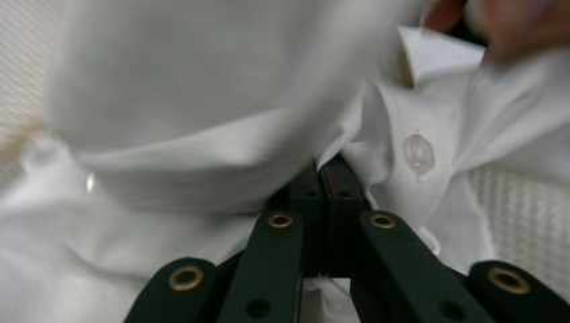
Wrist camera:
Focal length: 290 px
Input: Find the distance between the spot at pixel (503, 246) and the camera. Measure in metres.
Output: About 0.155 m.
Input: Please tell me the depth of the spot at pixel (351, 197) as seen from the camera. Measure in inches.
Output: About 3.0 in.
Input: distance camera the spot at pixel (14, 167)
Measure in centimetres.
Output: About 16.2 cm.
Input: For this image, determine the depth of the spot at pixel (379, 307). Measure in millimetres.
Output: About 62 mm.
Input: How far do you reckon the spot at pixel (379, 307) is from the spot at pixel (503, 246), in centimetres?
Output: About 13.5 cm.
